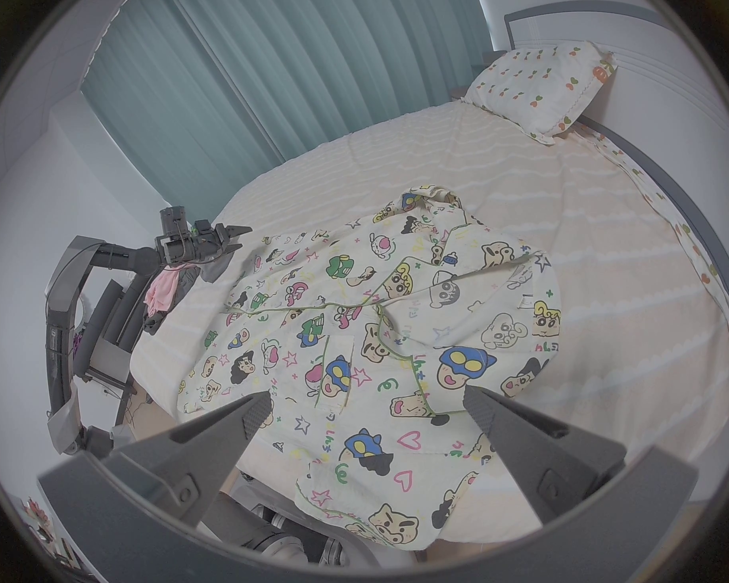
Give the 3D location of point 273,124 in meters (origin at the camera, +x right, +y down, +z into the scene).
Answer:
(-0.673, -1.239, 1.184)

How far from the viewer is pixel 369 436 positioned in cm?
18.3

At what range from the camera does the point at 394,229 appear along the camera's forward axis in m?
0.334

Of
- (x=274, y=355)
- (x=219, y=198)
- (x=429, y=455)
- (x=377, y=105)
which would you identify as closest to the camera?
(x=429, y=455)

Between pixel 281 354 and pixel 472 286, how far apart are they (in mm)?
277

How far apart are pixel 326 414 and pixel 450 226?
0.295 m

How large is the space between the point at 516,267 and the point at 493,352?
121mm

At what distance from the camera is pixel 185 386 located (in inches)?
12.97

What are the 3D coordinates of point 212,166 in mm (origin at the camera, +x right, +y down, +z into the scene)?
(-1397, -1156, 1436)

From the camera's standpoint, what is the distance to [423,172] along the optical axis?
17.06 inches

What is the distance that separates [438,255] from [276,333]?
0.271m

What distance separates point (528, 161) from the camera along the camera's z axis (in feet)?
1.061

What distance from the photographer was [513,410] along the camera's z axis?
0.202 ft

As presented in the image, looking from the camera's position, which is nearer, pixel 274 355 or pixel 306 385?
pixel 306 385

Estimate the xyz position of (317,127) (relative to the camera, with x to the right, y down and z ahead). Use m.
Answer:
(-0.339, -1.184, 1.220)

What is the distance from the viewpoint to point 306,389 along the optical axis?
0.241 meters

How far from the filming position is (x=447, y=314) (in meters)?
0.232

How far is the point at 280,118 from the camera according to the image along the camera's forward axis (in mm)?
1147

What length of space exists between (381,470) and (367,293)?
21.1 centimetres

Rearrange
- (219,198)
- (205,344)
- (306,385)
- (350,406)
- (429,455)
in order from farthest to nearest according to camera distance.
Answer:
(219,198) > (205,344) > (306,385) > (350,406) > (429,455)

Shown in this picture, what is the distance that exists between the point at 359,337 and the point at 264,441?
0.195 metres

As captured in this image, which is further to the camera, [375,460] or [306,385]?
[306,385]

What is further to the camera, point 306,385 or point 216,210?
point 216,210
